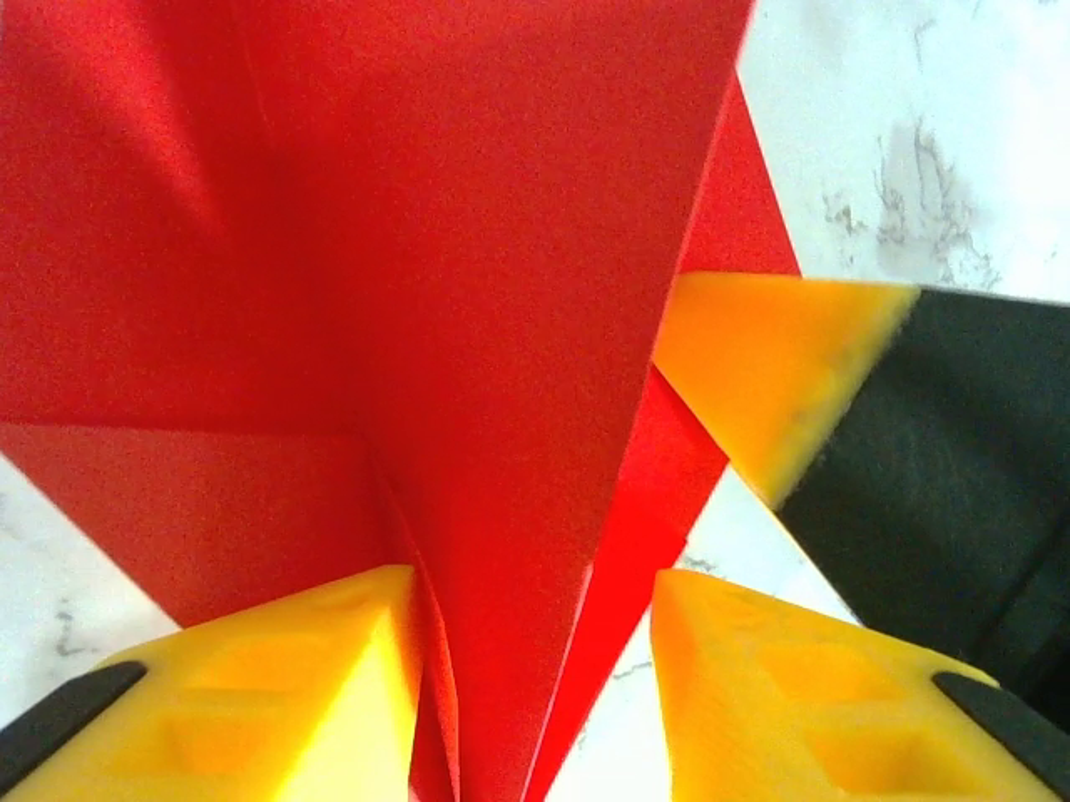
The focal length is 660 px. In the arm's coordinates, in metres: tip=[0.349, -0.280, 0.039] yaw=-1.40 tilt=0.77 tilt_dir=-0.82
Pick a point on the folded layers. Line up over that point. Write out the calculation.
Folded layers: at (437, 268)
Going straight down, the gripper lands at: (536, 600)
Offset right in the picture ≈ -0.014 m
Offset up in the picture ≈ 0.047 m
Picture right, in the arm's axes = (cos(yaw), sin(yaw)) = (cos(-1.40), sin(-1.40)) = (0.170, -0.985)
Picture up, in the arm's axes = (-sin(yaw), cos(yaw)) = (0.985, 0.170)
Move = offset right × picture right + offset up × picture up = -0.014 × (0.170, -0.985) + 0.047 × (0.985, 0.170) = (0.044, 0.022) m
New position = tip + move = (0.349, -0.280) + (0.044, 0.022) = (0.393, -0.258) m
Length of the move = √(0.044² + 0.022²) = 0.049 m
Lined up before moving (within 0.02 m)? 0.049 ≥ 0.02, so no
